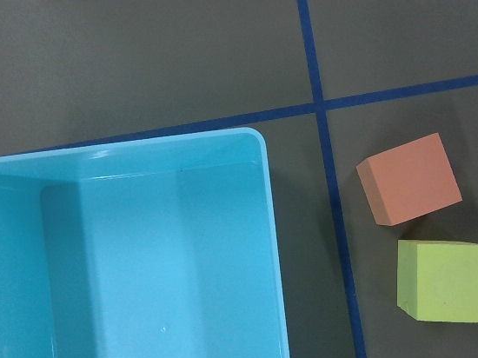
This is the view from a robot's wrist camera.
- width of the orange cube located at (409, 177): 7.5cm
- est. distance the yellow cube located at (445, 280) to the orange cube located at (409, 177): 9.0cm
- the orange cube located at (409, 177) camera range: 33.5cm
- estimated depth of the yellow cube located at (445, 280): 33.3cm
